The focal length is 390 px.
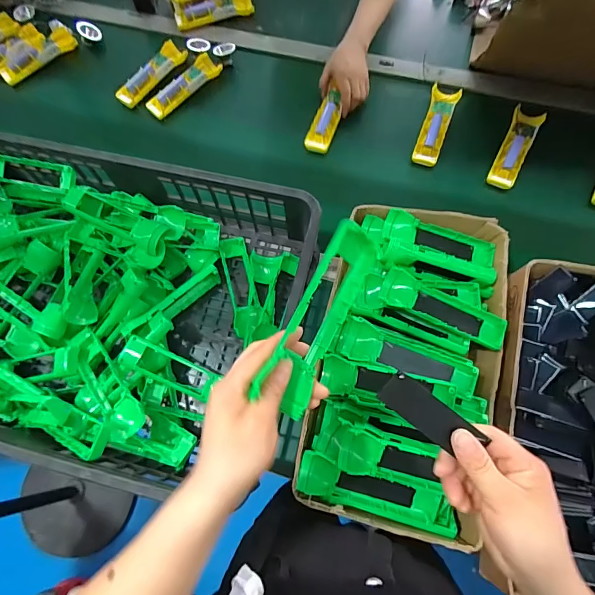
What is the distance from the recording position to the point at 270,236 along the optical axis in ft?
2.11

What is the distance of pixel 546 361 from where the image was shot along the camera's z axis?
1.709 feet

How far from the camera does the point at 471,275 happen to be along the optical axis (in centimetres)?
54.7

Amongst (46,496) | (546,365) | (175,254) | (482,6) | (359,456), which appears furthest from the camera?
(46,496)

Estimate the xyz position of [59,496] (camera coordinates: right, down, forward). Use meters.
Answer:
(-0.704, 0.588, 1.138)

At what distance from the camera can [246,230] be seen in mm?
644

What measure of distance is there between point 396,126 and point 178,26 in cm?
49.4

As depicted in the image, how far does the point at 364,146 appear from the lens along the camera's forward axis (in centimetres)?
71.5

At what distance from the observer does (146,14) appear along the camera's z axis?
32.47 inches

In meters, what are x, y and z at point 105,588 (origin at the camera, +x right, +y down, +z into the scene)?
(-0.141, 0.213, 0.282)

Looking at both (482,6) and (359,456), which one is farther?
(482,6)

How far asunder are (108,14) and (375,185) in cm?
65.1

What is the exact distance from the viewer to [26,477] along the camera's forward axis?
1.23 meters

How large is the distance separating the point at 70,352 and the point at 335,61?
25.49 inches

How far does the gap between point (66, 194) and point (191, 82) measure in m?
0.33

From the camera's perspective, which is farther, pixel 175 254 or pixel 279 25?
pixel 279 25

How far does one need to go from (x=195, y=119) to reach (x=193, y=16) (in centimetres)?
23.7

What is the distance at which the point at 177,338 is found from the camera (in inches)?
23.58

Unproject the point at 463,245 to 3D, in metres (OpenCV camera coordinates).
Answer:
(0.247, -0.077, 0.581)

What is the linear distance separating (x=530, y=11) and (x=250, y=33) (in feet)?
1.67

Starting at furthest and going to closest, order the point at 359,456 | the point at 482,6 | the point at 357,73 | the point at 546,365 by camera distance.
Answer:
the point at 482,6 → the point at 357,73 → the point at 546,365 → the point at 359,456

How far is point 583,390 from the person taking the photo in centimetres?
49.8
